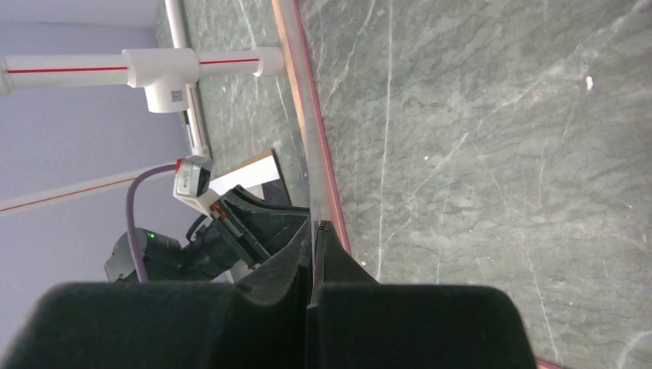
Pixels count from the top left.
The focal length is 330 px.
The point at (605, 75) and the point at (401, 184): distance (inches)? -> 7.0 in
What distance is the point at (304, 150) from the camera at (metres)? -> 0.450 m
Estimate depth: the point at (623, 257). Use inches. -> 8.1 in
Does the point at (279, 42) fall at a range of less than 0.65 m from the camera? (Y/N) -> Y
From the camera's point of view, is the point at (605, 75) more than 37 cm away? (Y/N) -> N
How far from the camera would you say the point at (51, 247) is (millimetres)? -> 705 mm
